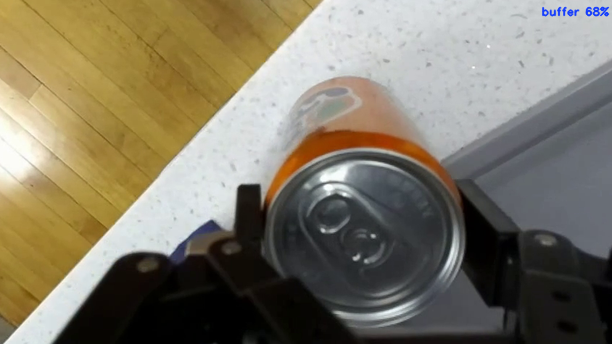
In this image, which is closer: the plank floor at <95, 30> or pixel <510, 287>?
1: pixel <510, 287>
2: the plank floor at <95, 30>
1
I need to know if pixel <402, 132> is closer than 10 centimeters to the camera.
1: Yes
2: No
2
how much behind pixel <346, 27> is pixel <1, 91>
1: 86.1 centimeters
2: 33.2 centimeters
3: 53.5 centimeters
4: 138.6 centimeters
1
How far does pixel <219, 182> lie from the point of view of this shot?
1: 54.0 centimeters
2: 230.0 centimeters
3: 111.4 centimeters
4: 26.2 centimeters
4
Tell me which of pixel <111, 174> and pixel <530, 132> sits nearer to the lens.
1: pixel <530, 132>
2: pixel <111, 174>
1
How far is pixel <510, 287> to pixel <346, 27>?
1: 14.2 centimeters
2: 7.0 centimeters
1
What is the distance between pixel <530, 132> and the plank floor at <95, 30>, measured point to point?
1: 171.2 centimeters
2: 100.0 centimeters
2
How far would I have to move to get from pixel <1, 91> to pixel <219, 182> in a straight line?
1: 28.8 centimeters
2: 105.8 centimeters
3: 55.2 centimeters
2
